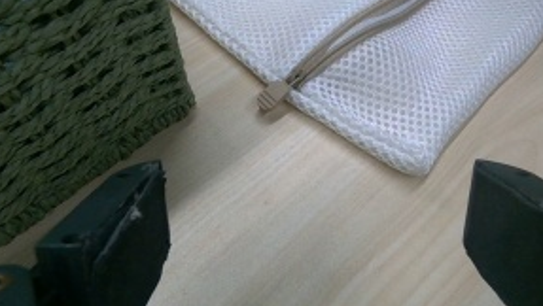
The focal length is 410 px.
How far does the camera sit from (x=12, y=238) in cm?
16.6

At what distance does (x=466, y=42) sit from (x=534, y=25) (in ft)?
0.164

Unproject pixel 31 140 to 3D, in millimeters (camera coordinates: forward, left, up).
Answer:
(140, 81, 4)

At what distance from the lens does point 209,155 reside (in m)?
0.188

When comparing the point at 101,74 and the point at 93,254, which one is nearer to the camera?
the point at 93,254

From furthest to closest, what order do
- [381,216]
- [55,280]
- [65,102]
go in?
[381,216]
[65,102]
[55,280]

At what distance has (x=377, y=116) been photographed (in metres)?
0.197

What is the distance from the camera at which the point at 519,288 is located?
0.077 meters

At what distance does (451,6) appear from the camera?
23.1cm

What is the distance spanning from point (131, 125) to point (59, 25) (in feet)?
0.192

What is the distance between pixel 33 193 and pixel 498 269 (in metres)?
0.156

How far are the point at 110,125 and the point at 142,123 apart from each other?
1.6cm

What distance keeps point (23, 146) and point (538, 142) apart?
0.222 m

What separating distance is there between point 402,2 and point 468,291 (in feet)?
0.497

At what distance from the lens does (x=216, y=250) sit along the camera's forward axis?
6.58 inches

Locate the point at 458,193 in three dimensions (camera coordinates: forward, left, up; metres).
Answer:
(0.183, -0.085, -0.018)

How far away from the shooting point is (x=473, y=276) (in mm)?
165

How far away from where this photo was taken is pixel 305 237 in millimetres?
171

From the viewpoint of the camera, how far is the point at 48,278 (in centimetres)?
6.5

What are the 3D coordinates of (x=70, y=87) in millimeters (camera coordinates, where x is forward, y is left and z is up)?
(138, 66, 22)

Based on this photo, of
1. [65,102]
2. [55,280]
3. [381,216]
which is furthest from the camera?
[381,216]

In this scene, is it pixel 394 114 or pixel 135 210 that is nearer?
pixel 135 210

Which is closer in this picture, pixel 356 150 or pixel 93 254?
pixel 93 254
